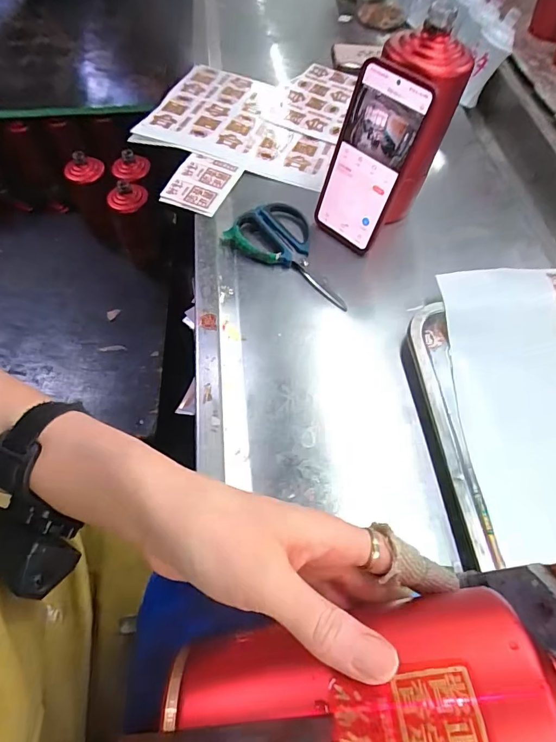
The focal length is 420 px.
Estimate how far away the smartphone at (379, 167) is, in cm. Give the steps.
Edges: (405, 71), (335, 238)
Actual size across the view ~ 18.9 cm
Size in pixels = sqrt((405 - 335)**2 + (238 - 71)**2) = 181 px
Distance from the camera = focal length * actual size / size in pixels = 420 * 18.9 / 181 = 43.9 cm
